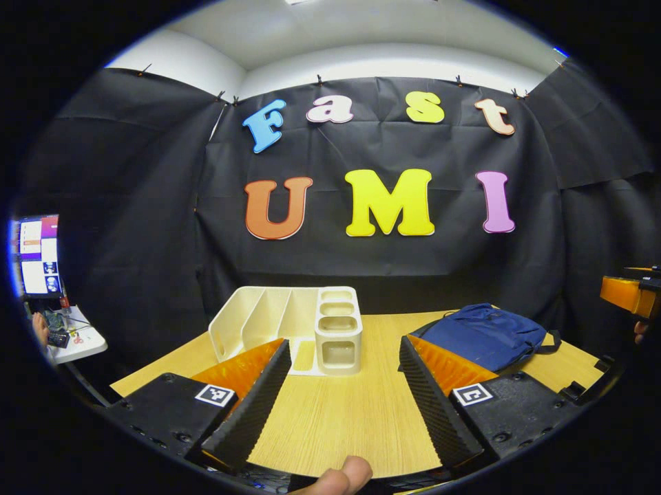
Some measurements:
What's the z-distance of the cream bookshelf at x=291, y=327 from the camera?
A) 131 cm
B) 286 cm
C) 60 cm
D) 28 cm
C) 60 cm
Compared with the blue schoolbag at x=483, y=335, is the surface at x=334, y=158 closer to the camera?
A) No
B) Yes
A) No
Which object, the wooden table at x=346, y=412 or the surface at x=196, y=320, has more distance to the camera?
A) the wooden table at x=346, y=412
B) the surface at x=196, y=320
B) the surface at x=196, y=320
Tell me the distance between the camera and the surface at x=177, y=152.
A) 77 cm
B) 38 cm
A) 77 cm
